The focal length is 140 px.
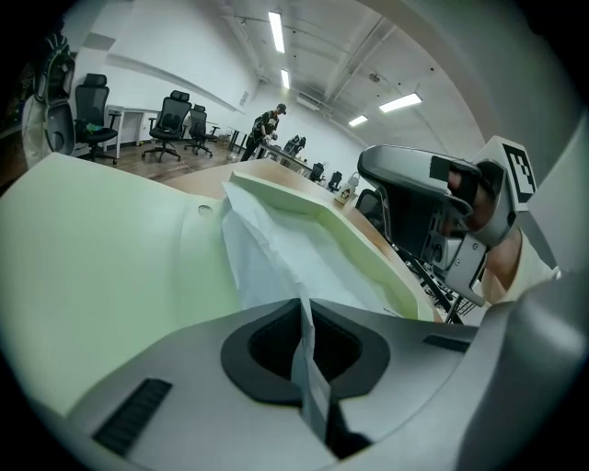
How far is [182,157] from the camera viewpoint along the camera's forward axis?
6.415 feet

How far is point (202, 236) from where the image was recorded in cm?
14.2

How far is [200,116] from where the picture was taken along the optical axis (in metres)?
2.171

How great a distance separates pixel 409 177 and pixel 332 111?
20.411 ft

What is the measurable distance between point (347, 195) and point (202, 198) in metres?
0.790

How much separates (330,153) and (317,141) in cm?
73.8

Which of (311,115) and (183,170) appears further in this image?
(311,115)

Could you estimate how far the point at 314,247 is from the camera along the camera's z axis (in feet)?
0.739

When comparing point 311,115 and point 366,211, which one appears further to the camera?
point 311,115

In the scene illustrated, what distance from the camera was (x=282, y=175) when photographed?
2.170 feet

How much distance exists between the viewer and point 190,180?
0.210m

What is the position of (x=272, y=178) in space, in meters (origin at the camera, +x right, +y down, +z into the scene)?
(-0.086, -0.219, 0.527)

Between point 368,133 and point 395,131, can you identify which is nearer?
point 395,131

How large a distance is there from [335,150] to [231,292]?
20.550ft

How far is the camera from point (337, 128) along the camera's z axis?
182.76 inches

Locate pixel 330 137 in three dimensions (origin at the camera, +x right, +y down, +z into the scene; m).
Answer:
(1.454, -3.838, 4.851)

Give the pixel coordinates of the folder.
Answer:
(100, 247)

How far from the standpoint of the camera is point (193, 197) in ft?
0.580

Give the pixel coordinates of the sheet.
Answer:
(275, 268)
